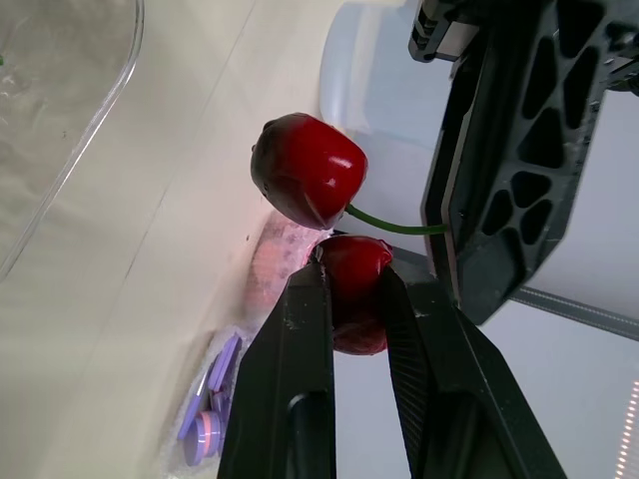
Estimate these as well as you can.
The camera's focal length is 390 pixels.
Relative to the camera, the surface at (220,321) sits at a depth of 0.428 m.
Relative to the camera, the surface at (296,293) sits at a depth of 0.075 m.
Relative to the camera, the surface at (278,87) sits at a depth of 0.385 m.
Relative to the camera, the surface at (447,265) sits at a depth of 0.099 m.
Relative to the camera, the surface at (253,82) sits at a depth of 0.342 m.
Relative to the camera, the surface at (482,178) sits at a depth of 0.088 m.
